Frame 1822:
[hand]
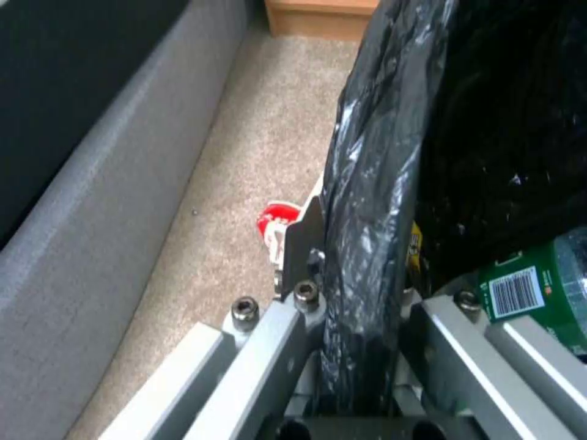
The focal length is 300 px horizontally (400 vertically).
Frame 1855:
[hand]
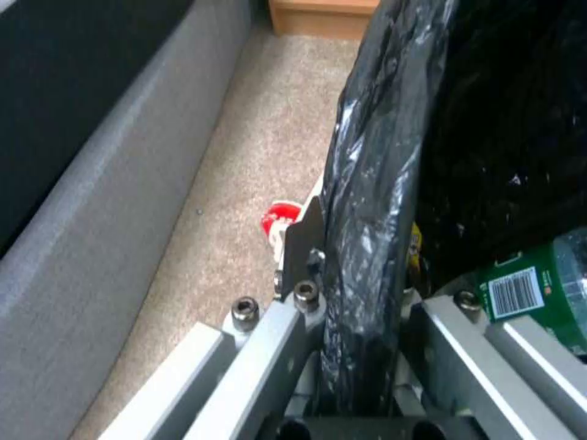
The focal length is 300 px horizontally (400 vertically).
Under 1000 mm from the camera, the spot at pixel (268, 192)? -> yes
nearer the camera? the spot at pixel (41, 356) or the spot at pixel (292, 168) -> the spot at pixel (41, 356)
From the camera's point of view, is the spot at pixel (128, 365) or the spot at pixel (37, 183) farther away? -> the spot at pixel (128, 365)
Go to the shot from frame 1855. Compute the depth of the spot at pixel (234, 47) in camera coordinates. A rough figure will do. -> 686 mm
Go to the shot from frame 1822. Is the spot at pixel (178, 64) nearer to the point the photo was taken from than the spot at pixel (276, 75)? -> yes
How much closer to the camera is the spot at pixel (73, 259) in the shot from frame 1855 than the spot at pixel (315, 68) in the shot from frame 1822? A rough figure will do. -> 301 mm
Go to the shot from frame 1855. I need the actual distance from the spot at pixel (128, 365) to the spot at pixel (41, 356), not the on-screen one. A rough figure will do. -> 112 mm
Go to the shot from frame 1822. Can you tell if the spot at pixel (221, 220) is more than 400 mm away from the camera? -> yes
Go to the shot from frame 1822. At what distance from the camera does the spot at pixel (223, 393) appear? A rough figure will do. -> 72 mm
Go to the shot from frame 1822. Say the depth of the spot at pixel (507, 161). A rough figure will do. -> 189 mm
